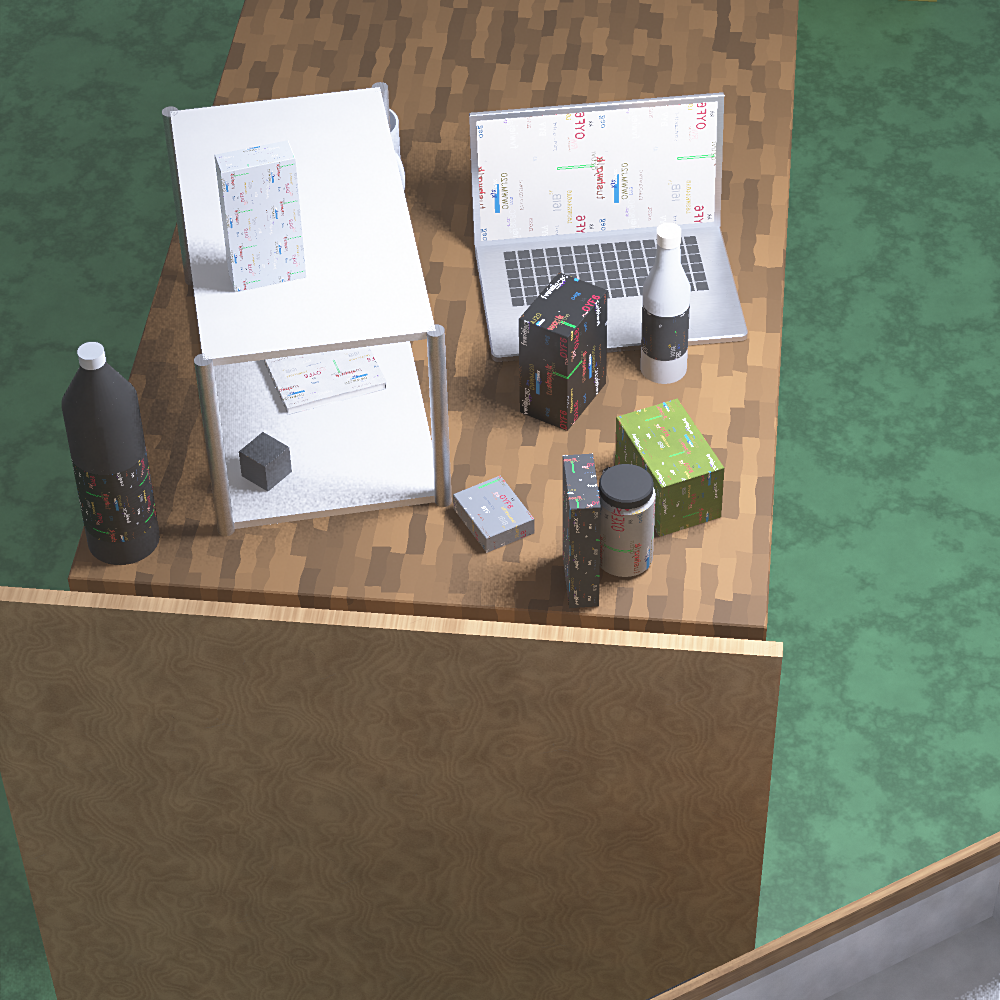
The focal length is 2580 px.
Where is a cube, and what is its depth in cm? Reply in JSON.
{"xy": [265, 461], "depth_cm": 316.3}
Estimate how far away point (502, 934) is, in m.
3.031
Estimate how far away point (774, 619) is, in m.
3.896
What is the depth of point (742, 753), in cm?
274.2
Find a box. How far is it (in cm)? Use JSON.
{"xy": [261, 215], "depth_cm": 296.9}
